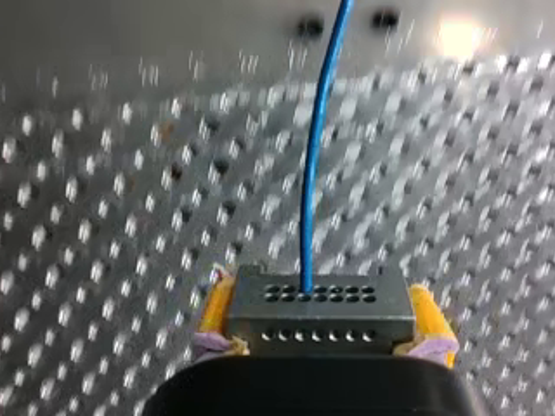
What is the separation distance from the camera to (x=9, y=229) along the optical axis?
234mm

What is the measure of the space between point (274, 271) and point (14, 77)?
0.13 metres

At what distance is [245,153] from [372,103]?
58 millimetres

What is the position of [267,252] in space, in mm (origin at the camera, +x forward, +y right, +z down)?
(241, -4, 20)

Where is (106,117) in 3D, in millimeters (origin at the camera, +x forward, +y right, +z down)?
(220, -69, -37)

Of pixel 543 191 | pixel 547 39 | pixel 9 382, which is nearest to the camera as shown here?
pixel 547 39

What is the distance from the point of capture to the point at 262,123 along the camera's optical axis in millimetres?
222

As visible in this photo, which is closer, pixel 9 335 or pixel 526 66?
pixel 526 66

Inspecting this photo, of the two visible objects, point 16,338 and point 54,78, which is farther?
point 16,338

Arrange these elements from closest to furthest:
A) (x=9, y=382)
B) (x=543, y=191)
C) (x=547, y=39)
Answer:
1. (x=547, y=39)
2. (x=543, y=191)
3. (x=9, y=382)

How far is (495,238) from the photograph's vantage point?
9.52 inches

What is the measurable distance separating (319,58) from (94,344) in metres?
0.17

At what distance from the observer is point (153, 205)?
0.23 m

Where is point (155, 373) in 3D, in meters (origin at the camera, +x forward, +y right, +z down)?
(0.259, -0.060, 0.081)

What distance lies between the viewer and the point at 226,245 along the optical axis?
23.9cm

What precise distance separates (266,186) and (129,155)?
59mm

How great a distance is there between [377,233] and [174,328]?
0.11 meters

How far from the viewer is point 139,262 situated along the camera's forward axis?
24.0 cm

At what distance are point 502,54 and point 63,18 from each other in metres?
0.17

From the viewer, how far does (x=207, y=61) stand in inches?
8.41

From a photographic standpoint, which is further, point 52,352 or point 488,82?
point 52,352

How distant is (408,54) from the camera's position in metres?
0.21

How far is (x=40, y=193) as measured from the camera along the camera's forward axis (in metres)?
0.23
